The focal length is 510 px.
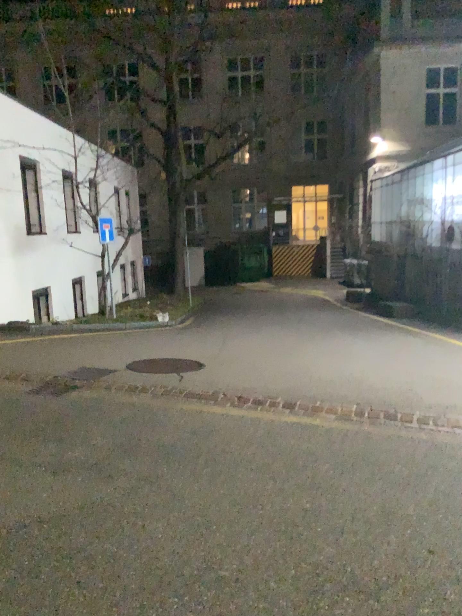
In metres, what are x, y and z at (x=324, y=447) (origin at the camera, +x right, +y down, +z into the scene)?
(0.73, 1.12, 3.89)

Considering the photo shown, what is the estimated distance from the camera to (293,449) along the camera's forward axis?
3852 millimetres

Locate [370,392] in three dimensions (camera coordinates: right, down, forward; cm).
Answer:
(138, 89, 499)

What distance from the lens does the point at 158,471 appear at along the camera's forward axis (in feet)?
11.4

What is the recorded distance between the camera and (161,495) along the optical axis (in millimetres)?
3160

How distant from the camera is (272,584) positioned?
239 centimetres

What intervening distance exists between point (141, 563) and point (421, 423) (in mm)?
2718

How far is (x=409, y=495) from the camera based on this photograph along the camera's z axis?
317cm

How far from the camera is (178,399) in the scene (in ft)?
16.3

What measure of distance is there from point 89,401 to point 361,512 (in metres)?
2.84

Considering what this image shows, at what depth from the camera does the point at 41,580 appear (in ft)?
7.84

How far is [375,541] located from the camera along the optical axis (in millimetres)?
2697

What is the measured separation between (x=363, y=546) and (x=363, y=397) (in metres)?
2.33

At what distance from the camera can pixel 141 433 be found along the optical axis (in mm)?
4156

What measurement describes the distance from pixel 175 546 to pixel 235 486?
71 centimetres

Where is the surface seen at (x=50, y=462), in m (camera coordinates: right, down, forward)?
(-1.27, 1.14, 3.61)
